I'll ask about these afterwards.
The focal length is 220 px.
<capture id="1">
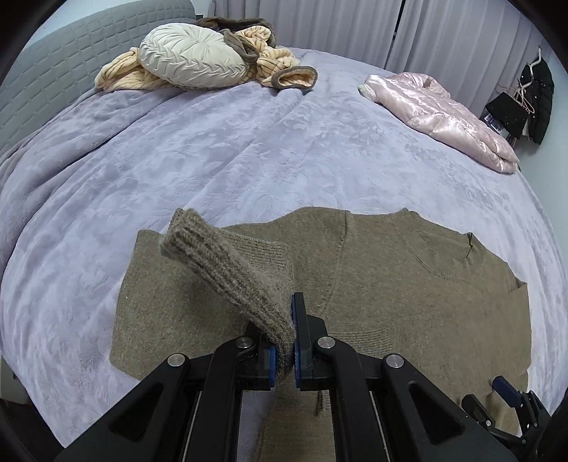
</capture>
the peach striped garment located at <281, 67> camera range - 18.4 inches
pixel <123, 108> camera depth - 15.1 inches
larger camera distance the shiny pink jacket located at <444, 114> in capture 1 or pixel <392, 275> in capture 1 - the shiny pink jacket located at <444, 114> in capture 1
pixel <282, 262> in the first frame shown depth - 6.3 inches
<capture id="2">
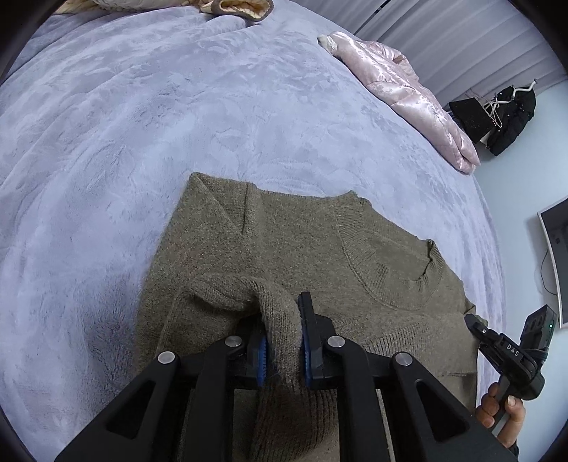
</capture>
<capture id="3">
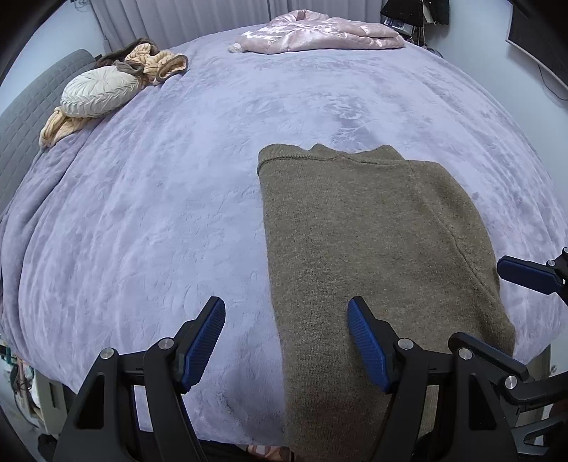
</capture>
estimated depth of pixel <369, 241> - 6.2 inches
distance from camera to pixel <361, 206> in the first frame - 11.0 inches
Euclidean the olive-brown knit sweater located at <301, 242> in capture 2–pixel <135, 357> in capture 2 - 4.9 inches
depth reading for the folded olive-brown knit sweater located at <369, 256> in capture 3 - 5.9 inches
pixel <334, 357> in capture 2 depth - 2.8 inches
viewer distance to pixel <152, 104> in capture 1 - 16.7 inches
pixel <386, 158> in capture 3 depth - 8.3 inches
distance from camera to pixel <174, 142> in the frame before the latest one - 5.0 inches
